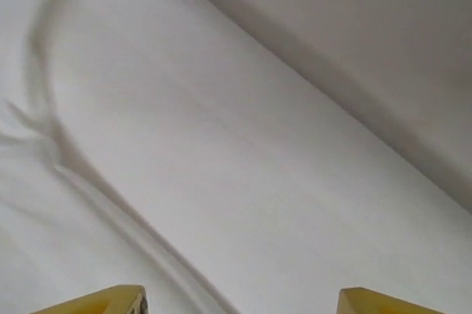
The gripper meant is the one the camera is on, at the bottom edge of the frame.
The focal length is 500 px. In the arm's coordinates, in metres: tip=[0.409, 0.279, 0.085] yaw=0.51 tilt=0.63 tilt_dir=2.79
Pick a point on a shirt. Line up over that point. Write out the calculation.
Shirt: pixel (188, 146)
Going straight down, the gripper lands at: (333, 239)
Offset right in the image ≈ -0.051 m
Offset up in the image ≈ 0.029 m
Image right, in the arm's axes = (cos(yaw), sin(yaw)) = (cos(0.51), sin(0.51)) = (0.873, 0.488)
Image up, in the arm's axes = (-sin(yaw), cos(yaw)) = (-0.488, 0.873)
Move = offset right × image right + offset up × image up = -0.051 × (0.873, 0.488) + 0.029 × (-0.488, 0.873) = (-0.059, 0.000) m
Goal = tip + move = (0.409, 0.279) + (-0.059, 0.000) = (0.350, 0.279) m
Length of the move = √((-0.059)² + 0.000²) = 0.059 m
Lined up before the move (within 0.02 m)? 0.059 ≥ 0.02, so no
